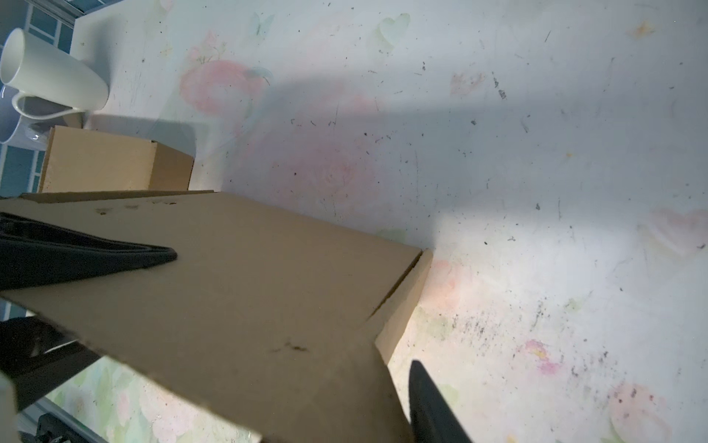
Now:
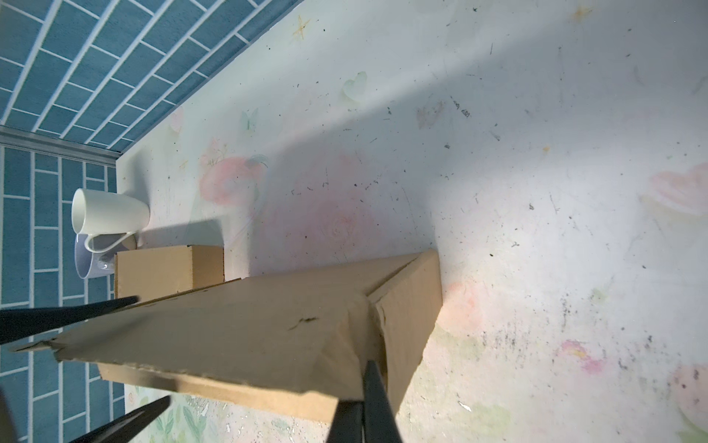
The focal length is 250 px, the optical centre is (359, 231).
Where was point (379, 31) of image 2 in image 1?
out of view
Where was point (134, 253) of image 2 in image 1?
[78, 133]
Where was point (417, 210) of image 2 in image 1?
[423, 178]
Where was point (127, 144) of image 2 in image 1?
[96, 5]
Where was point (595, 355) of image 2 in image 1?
[553, 358]
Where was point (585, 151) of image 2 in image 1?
[604, 168]
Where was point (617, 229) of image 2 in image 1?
[609, 249]
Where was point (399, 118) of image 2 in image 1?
[432, 78]
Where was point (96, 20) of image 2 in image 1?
out of view
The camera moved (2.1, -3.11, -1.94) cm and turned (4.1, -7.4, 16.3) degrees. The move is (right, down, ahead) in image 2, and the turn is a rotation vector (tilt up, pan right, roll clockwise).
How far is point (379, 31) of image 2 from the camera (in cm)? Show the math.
In image 1: out of view, so can't triangulate
Depth ≈ 29.1 cm
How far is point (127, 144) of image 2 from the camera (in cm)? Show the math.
In image 1: (96, 5)
Lens distortion: small, but non-square pixels can throw off triangulation
Depth ≈ 66.8 cm
